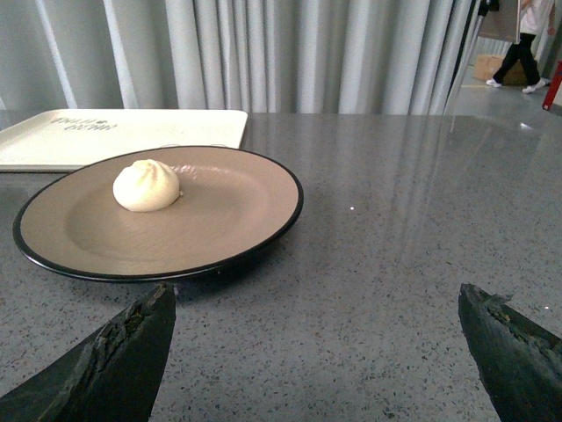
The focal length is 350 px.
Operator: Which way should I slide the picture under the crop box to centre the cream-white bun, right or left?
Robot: right
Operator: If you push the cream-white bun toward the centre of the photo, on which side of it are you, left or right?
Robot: left
